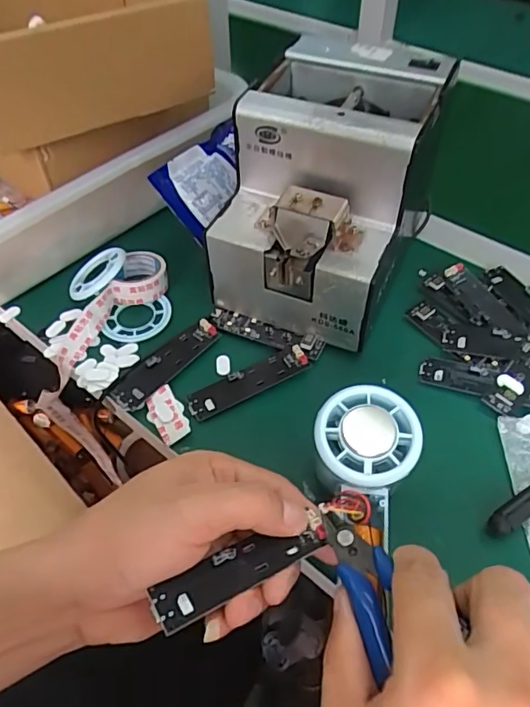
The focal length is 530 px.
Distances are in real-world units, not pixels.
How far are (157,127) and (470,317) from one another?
29.7cm

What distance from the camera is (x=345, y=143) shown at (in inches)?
13.35

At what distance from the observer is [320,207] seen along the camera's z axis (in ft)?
1.14

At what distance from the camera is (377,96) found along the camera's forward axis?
1.279 ft

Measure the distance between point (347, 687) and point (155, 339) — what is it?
0.28 meters

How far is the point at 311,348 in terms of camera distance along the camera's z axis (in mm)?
397

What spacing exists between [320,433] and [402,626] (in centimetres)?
11.5

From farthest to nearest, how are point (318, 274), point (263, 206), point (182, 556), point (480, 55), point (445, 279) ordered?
point (480, 55), point (445, 279), point (263, 206), point (318, 274), point (182, 556)

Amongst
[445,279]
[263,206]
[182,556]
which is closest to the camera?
[182,556]

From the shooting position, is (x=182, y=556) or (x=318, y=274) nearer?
(x=182, y=556)

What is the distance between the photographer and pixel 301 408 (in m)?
0.36

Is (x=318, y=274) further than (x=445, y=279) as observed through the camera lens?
No

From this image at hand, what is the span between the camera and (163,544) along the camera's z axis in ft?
0.77

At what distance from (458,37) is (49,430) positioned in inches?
32.46

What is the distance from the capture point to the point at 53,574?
0.783ft

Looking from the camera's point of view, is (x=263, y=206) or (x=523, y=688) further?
(x=263, y=206)

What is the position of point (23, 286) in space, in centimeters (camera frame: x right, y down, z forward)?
(-20.3, -5.6, 44.4)

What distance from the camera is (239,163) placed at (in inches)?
15.05

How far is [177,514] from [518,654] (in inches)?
5.62

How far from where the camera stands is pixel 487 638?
19.1 centimetres

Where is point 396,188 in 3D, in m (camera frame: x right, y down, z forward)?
(0.085, -0.107, 0.340)

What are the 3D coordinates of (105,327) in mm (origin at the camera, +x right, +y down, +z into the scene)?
(-126, -21, 416)

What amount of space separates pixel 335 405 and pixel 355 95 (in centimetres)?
23.7
